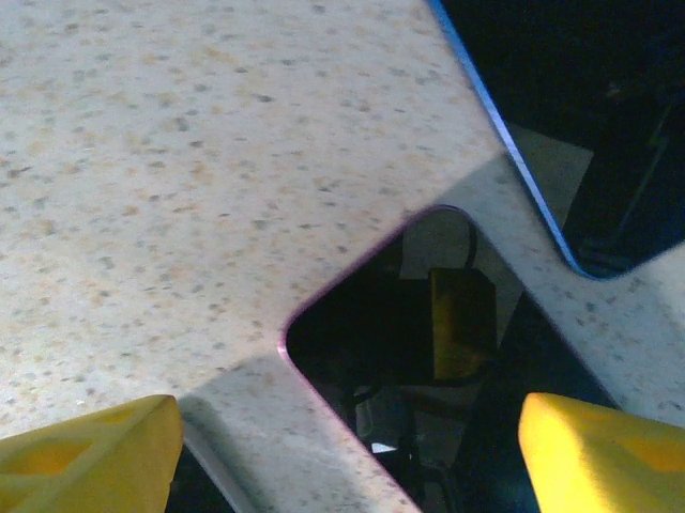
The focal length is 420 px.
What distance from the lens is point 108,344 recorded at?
0.464 ft

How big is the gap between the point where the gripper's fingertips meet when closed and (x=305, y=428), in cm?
5.7

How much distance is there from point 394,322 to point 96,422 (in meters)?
0.085

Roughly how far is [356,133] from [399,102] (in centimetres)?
1.6

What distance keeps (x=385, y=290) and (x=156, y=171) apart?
0.083 metres

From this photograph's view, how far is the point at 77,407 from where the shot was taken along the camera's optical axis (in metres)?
0.145

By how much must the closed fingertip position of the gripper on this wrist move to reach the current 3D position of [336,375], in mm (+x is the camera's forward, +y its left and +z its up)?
(44, 4, -3)

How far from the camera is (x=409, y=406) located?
137mm

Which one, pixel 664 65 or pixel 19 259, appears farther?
pixel 19 259

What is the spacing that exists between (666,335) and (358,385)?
10.2 centimetres

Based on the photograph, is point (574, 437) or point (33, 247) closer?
point (574, 437)

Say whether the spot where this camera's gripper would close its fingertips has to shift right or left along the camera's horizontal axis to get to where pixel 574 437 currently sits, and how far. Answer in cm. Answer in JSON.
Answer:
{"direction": "right", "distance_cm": 3.9}

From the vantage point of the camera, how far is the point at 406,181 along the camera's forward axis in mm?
132

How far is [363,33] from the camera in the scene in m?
0.127

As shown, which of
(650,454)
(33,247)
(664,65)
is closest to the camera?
(650,454)

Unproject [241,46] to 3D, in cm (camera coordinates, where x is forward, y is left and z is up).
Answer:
(12.9, 3.2, 6.6)

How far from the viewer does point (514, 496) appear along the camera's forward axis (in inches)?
5.48

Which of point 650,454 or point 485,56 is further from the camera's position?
point 485,56

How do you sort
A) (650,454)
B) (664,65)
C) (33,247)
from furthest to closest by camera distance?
1. (33,247)
2. (664,65)
3. (650,454)

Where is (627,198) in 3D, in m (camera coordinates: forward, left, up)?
(0.122, -0.084, 0.018)

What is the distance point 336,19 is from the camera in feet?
0.417

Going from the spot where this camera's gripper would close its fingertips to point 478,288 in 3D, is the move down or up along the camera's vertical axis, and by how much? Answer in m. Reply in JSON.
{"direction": "up", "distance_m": 0.026}

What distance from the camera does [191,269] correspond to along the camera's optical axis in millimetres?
138

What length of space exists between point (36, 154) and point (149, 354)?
0.245 ft

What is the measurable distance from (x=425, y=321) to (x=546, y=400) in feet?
0.173

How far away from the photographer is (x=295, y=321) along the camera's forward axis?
0.137m

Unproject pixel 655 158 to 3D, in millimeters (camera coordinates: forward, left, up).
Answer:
(120, -90, 30)
